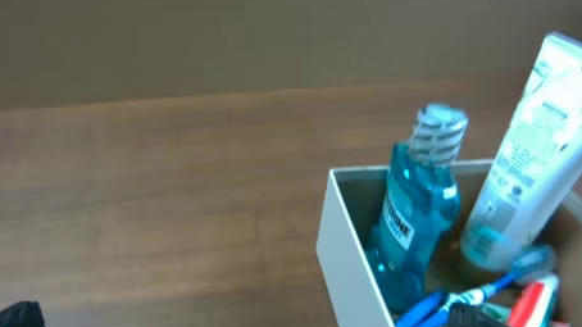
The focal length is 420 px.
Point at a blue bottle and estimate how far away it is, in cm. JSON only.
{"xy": [422, 200], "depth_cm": 28.8}
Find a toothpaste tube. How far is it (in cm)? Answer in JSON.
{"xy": [531, 313], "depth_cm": 30.3}
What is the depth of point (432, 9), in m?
0.631
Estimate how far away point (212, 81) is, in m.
0.653
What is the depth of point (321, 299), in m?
0.366
